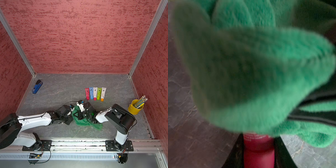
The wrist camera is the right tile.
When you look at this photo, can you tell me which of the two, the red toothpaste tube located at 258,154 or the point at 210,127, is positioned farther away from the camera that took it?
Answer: the point at 210,127
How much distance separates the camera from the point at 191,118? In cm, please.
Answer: 9.6 cm
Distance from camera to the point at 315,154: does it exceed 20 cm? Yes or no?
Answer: no
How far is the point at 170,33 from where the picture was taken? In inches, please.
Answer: 3.7 in
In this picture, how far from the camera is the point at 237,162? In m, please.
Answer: 0.064 m
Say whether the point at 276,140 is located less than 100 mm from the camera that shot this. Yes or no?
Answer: yes
